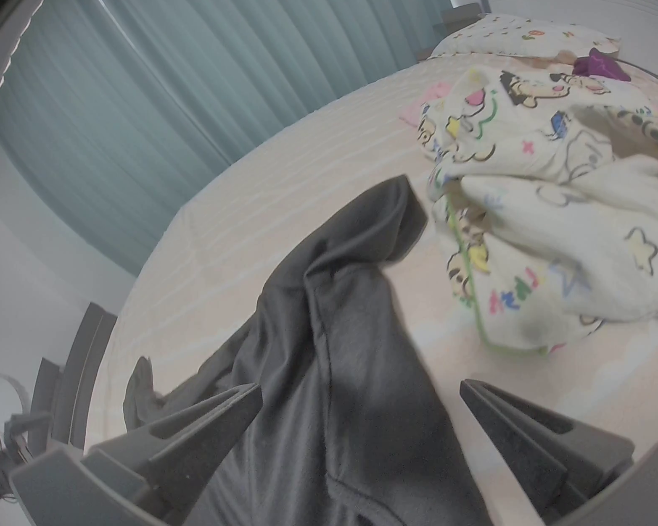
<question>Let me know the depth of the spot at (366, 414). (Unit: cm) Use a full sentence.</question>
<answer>From the lens, the spot at (366, 414) is about 10.1 cm away.</answer>
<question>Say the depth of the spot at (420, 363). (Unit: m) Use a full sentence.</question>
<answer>The range from the camera to the spot at (420, 363) is 0.108 m.</answer>
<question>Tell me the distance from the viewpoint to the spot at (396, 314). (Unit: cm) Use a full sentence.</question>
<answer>Along the camera's viewing axis, the spot at (396, 314) is 13.8 cm out.</answer>
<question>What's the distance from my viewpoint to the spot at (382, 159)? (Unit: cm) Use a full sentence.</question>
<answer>Along the camera's viewing axis, the spot at (382, 159) is 27.7 cm out.</answer>
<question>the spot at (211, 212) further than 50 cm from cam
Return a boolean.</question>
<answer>true</answer>
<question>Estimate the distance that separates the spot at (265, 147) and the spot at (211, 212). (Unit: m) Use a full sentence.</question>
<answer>The straight-line distance between the spot at (265, 147) and the spot at (211, 212) is 0.435 m.</answer>
